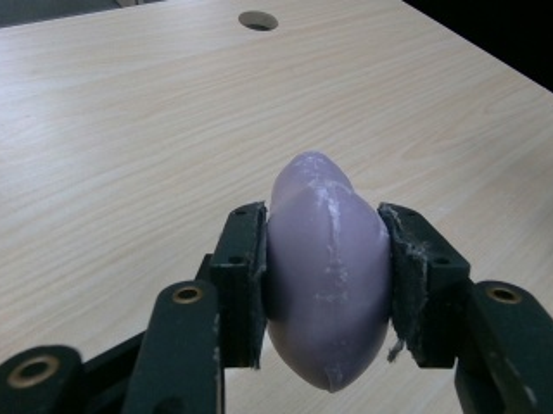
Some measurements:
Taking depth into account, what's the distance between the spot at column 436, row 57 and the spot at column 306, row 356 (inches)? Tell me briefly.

19.6 inches

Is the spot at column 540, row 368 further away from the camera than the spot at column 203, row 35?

no

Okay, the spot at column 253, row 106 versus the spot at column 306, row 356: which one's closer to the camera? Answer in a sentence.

The spot at column 306, row 356 is nearer.

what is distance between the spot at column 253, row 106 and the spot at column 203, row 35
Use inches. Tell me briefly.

5.2 inches or so.

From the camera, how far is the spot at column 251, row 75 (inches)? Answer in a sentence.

The depth is 15.4 inches.

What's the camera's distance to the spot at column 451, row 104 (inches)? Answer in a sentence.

The camera is 16.2 inches from the spot at column 451, row 104.

